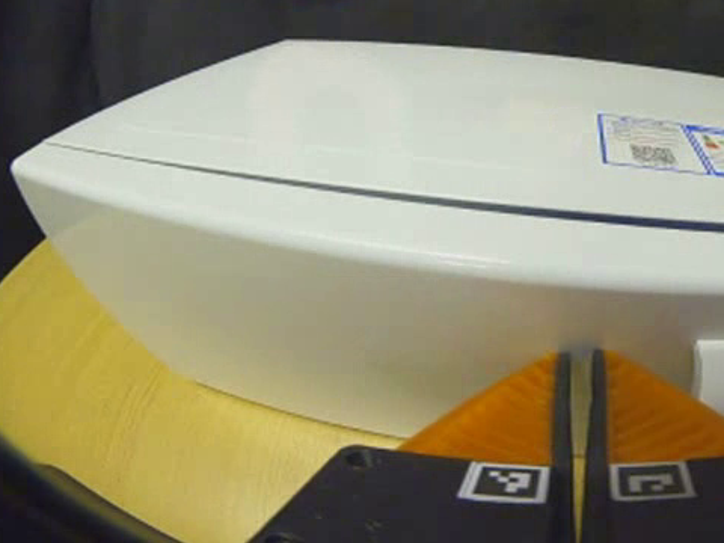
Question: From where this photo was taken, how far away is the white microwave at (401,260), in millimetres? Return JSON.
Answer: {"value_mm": 132}

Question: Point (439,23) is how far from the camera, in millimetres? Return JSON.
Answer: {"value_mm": 472}

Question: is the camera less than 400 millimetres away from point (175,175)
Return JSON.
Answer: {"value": true}

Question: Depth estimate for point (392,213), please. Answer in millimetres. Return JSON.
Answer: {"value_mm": 144}

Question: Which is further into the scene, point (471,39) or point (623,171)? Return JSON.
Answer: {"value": "point (471,39)"}

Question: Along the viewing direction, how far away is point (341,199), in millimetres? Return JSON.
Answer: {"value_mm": 153}

